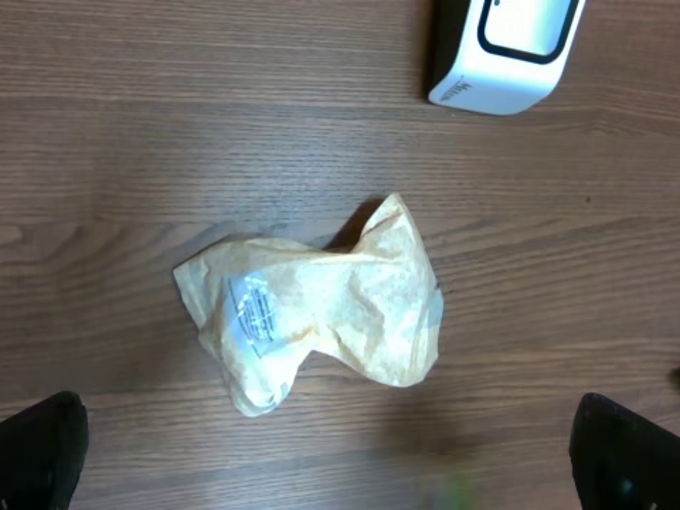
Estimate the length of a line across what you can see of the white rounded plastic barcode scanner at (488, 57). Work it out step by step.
Real size ≈ 9.6 cm
Edges: (435, 57), (567, 57)
Size in the image = 567 − 435 = 132 px
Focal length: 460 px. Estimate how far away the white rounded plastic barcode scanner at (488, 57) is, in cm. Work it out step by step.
Distance from the camera = focal length × real size / size in the image = 460 × 9.6 / 132 = 33.5 cm
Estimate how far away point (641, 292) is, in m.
0.46
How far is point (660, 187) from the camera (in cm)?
45.4
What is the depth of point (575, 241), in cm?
43.2
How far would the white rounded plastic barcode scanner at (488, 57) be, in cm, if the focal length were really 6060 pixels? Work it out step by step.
Distance from the camera = focal length × real size / size in the image = 6060 × 9.6 / 132 = 440.7 cm
